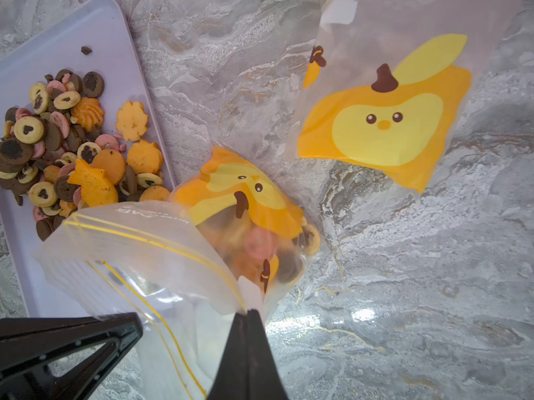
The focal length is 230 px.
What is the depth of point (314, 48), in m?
0.192
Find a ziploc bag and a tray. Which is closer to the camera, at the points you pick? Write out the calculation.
Ziploc bag: pixel (397, 60), depth: about 18.0 cm
Tray: pixel (95, 27), depth: about 28.9 cm
Depths: 18.0 < 28.9
Closer: ziploc bag
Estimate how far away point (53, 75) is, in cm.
30.5
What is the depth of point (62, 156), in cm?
28.6
